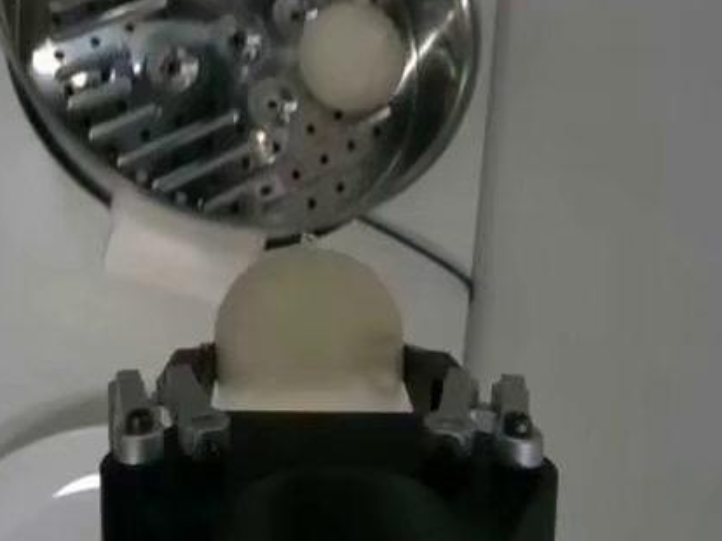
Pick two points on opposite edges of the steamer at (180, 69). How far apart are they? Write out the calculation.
Physical span ≈ 26.6 cm
Edges: (11, 69), (476, 69)
Span in pixels = 476 - 11 = 465 px
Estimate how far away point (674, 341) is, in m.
0.358
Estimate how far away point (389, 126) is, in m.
0.415
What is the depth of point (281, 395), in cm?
20.9
